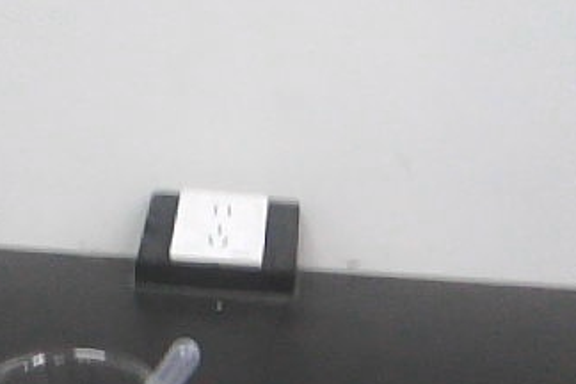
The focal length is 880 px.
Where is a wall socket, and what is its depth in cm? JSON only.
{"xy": [221, 235], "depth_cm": 81.4}
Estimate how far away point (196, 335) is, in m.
0.695
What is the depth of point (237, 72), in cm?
82.4
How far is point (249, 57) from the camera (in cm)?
81.9
